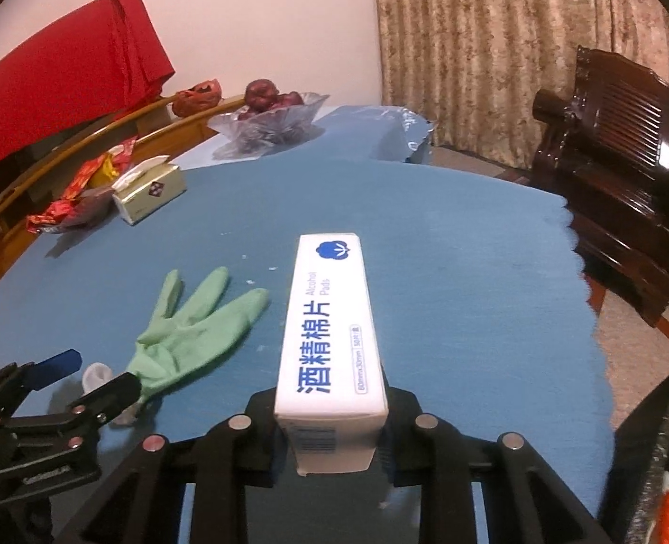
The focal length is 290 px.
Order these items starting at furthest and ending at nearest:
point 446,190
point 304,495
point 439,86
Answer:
point 439,86 > point 446,190 > point 304,495

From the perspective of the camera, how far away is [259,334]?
19.8cm

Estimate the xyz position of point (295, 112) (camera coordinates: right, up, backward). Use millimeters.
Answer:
(-72, 303, -491)

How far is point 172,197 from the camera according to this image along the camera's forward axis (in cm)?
43.3

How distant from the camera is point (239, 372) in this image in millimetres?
176

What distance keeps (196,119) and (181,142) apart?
121 millimetres

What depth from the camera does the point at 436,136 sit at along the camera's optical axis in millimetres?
2006

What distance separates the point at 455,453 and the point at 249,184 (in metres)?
0.421

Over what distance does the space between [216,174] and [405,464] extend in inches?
20.44

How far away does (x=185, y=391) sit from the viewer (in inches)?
6.57

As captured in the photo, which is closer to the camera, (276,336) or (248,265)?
(276,336)

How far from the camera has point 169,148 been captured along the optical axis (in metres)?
1.033

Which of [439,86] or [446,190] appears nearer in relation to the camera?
[446,190]

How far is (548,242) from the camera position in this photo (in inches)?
9.31

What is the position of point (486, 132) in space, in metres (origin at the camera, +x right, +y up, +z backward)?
(1.062, 1.001, -1.680)

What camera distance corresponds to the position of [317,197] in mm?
339

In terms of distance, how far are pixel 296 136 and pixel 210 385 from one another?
522 mm
